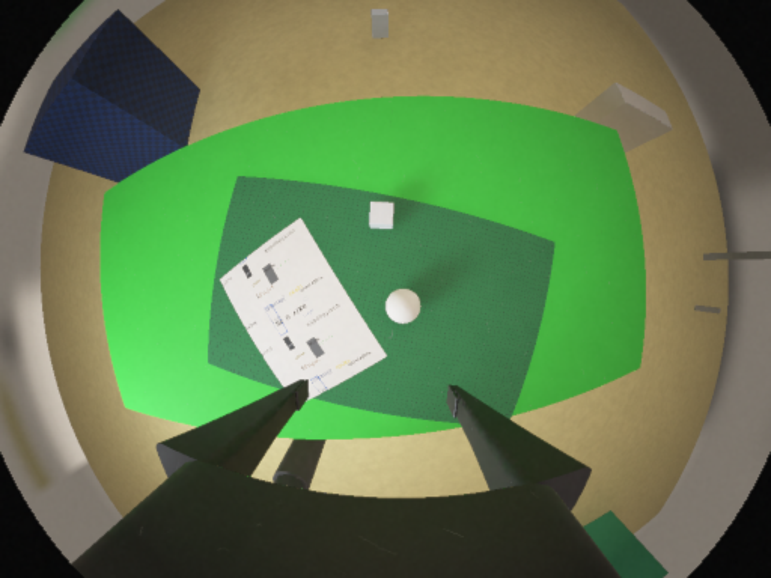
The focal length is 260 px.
What vertical jog, in the gripper's frame, puts the fingertips in line with the ball? Answer in a sentence.
Answer:
The gripper's vertical error to the ball, expressed in its own frame, is 3.3 cm up.
How far should the end effector advance along its axis to be level with the block? Answer in a sentence.
Answer:
Along the gripper's pointing direction, the block lies ahead of the fingertips by 26.0 cm.
Tell me the end-effector-frame translation to the sheet of paper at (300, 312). Answer in a sentence.
Answer:
The displacement from the fingertips to the sheet of paper in the end-effector frame is 15.5 cm left, 1.6 cm up and 29.8 cm forward.
distance left right from fingers to the ball? Answer in a sentence.
Answer:
The horizontal offset in the image from the tool tip to the ball is 2.7 cm right.
